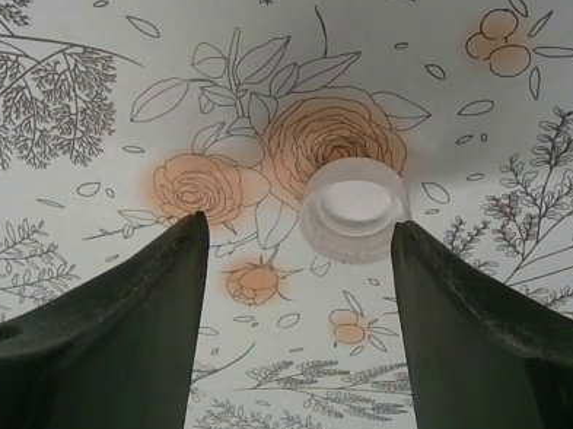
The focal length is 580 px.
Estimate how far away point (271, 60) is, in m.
0.143
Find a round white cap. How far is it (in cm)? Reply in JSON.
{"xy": [353, 209], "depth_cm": 16.2}
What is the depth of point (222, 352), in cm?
20.8
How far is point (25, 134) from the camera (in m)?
0.162
